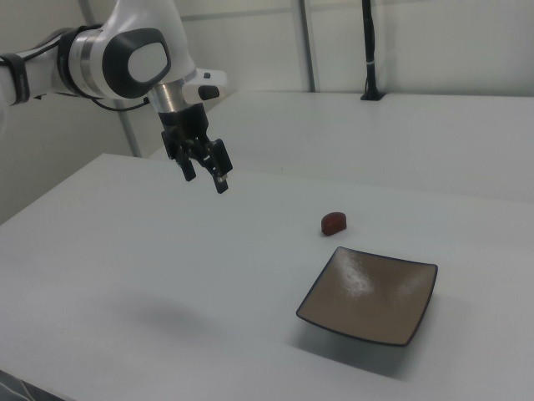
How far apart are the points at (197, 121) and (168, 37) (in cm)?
14.3
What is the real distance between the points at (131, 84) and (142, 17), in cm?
9.8
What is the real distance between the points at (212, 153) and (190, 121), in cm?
6.2
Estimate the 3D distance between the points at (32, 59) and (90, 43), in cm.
8.5
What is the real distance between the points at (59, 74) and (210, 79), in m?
0.219
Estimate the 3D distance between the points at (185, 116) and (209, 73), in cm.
7.8
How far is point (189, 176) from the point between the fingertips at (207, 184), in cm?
4.5
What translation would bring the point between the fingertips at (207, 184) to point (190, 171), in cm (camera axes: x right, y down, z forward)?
-3.4, -2.4, 2.1
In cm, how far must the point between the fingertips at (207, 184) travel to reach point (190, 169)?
4.8
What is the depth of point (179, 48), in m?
0.760
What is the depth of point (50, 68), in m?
0.719
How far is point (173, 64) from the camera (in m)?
0.761
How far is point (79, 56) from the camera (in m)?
0.692
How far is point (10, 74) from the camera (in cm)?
66.3
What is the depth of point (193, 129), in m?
0.829
